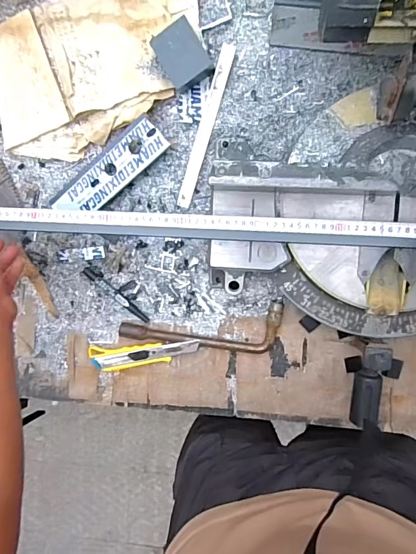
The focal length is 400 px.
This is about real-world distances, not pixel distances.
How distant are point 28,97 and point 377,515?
2.553ft

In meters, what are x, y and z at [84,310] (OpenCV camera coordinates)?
(-0.206, 0.056, 0.658)

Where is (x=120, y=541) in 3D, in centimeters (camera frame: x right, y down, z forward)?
(-32.2, 97.7, 146.0)

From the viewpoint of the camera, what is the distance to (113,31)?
0.59 meters

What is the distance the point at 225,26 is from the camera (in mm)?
574

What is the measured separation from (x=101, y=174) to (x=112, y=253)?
0.12 meters

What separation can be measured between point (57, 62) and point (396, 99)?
1.618 ft

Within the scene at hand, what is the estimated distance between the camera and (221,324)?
629 millimetres

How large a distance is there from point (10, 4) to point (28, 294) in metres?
0.46

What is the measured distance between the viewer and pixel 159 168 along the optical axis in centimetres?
62.1

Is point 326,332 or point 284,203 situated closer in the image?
point 284,203

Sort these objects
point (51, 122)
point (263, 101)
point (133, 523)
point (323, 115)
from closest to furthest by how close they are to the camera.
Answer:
point (323, 115) < point (263, 101) < point (51, 122) < point (133, 523)

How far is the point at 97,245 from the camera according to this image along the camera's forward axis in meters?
0.65

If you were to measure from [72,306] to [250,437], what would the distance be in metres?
0.39

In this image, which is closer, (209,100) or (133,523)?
(209,100)

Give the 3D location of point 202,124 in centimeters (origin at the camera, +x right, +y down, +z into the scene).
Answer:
(-0.9, -23.0, 59.5)

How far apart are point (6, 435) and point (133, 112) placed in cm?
46.1

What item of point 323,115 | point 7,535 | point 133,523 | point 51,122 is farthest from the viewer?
point 133,523

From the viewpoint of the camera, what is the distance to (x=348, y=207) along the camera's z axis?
0.51m

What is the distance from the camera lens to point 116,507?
1.45m

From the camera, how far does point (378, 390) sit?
56.3 centimetres

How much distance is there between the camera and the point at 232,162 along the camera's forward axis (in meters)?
0.51

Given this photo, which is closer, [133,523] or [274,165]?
[274,165]
